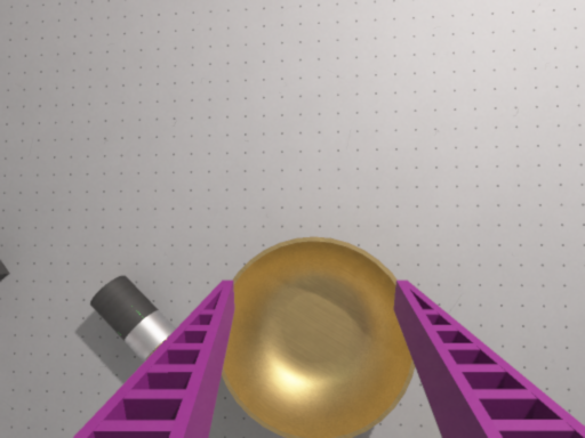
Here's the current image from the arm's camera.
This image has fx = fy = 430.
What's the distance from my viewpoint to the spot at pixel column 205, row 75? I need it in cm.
35.1
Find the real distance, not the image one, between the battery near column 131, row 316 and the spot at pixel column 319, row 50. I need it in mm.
252
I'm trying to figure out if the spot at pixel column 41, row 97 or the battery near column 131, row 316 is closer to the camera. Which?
battery near column 131, row 316
